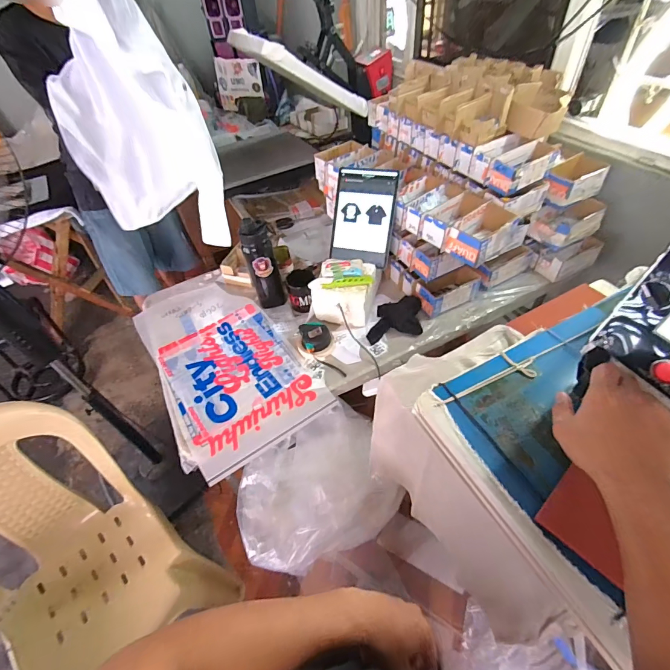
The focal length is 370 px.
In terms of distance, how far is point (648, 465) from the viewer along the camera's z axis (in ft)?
1.102

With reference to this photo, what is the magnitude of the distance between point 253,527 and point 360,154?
1125 millimetres

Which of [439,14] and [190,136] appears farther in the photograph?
[439,14]

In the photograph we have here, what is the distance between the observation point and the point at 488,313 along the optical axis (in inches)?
38.98

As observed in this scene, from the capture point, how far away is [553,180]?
0.947 meters

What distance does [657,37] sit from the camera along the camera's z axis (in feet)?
3.258

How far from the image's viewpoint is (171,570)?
910 millimetres

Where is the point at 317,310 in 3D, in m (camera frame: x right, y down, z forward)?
(-0.046, -0.065, 0.982)

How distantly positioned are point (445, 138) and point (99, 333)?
2.089 m

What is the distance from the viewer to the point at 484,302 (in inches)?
39.86

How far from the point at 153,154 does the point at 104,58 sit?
0.772 feet

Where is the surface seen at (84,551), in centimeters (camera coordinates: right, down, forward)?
(-66.9, 57.8, 98.9)

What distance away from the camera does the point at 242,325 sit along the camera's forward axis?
3.345ft

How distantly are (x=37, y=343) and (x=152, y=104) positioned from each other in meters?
0.716

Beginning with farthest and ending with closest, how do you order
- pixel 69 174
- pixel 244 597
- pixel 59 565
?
pixel 69 174
pixel 244 597
pixel 59 565

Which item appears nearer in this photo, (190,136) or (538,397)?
(538,397)

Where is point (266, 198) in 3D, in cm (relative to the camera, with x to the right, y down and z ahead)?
(-28.7, -57.2, 154.9)

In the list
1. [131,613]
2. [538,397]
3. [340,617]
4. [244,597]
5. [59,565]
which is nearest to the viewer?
[340,617]

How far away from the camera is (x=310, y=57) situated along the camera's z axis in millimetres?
1449

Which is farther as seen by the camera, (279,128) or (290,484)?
(279,128)

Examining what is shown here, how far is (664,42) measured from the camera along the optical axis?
1030 millimetres

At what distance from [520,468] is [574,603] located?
160 millimetres

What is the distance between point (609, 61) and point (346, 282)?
0.972 metres
